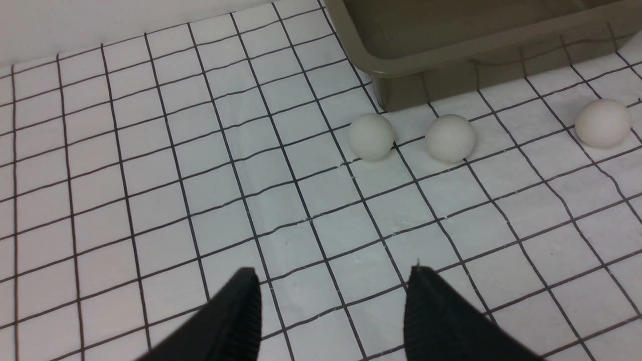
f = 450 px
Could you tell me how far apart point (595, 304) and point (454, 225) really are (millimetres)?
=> The distance is about 112 millimetres.
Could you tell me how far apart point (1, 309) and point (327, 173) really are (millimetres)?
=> The distance is about 280 millimetres.
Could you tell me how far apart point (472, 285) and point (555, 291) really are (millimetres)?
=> The distance is about 60 millimetres.
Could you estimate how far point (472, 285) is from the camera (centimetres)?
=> Looks like 34.1 centimetres.
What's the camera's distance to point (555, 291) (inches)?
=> About 13.2 inches.
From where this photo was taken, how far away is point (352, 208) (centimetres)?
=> About 38.0 centimetres.
